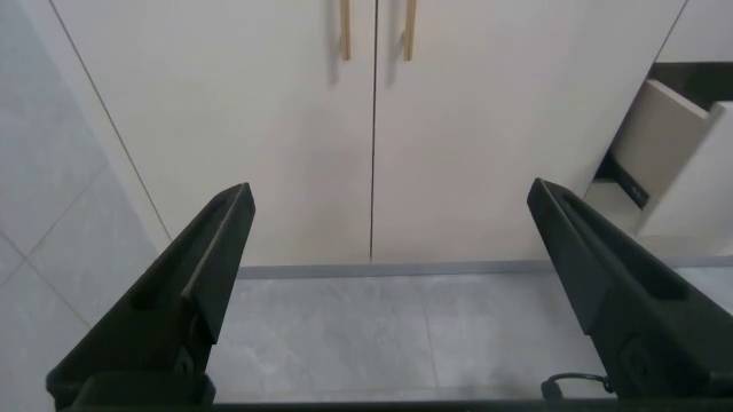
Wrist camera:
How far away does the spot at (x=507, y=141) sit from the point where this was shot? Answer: I'd say 62.9 cm.
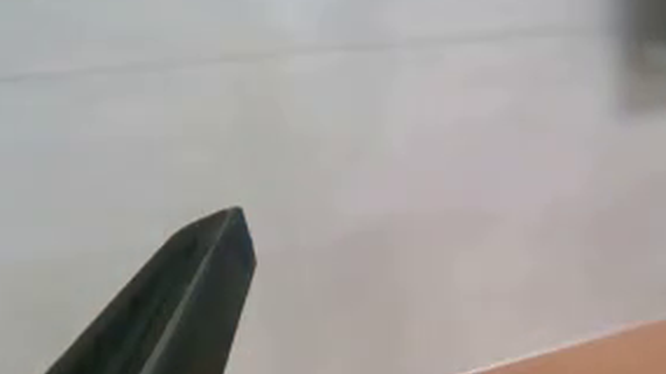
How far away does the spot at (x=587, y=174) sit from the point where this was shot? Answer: I'd say 90.7 cm.
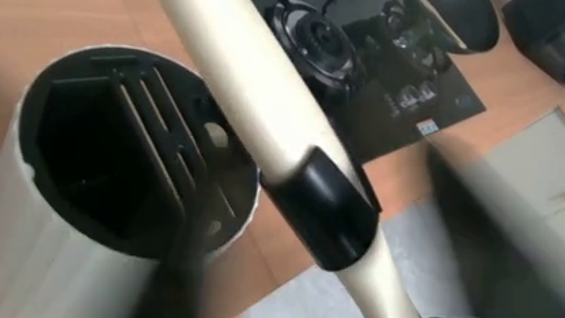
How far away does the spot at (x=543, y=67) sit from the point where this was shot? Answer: I'd say 162.2 cm.
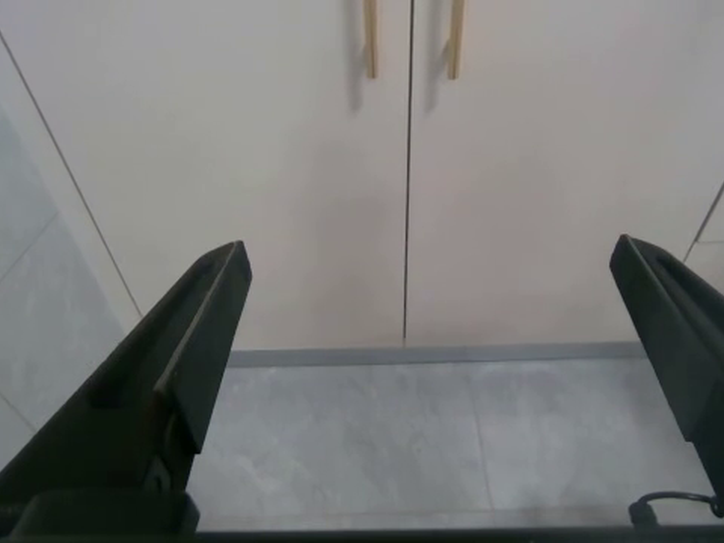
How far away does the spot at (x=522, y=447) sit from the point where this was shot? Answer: I'd say 82.5 cm.
